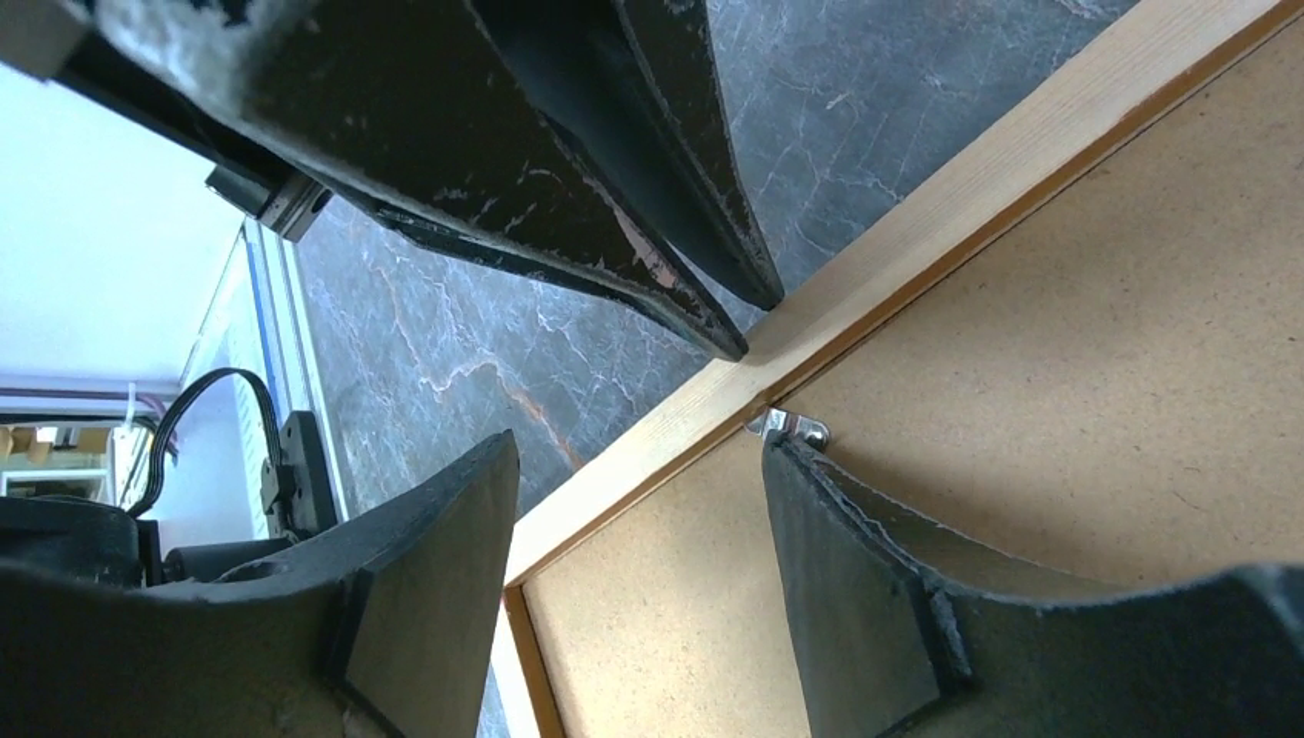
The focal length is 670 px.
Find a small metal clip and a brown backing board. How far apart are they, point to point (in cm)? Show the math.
Small metal clip: pixel (775, 422), depth: about 15.3 cm
Brown backing board: pixel (1066, 406), depth: about 11.5 cm
Offset across the image: about 4.4 cm
Depth offset = 15.3 - 11.5 = 3.8 cm
Straight-line distance = sqrt(offset across the image^2 + depth offset^2) = sqrt(4.4^2 + 3.8^2) = 5.8 cm
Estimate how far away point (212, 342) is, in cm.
53.9
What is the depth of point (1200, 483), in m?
0.102
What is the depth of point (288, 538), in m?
0.350
